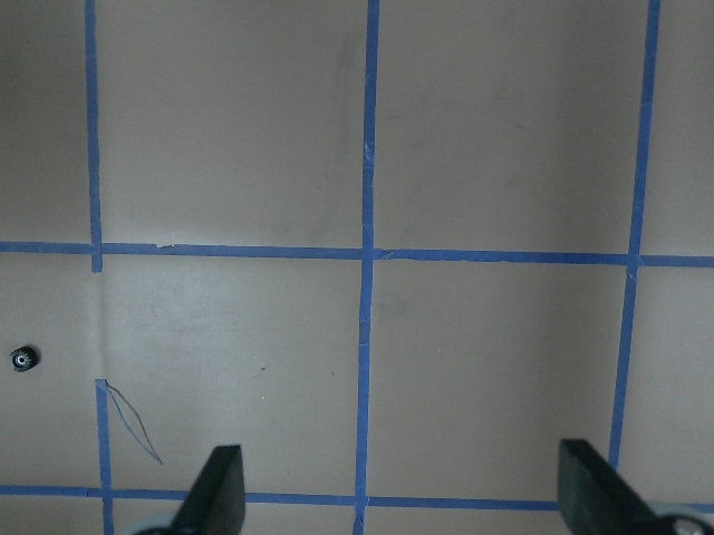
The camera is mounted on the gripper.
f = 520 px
- Robot self-check: advance 20 cm in gripper direction; still short of the small black toothed bearing gear at column 26, row 357? Write 1 for yes and 0 for no.
- 1
- Gripper needs to go left or right to reach the small black toothed bearing gear at column 26, row 357?
- Left
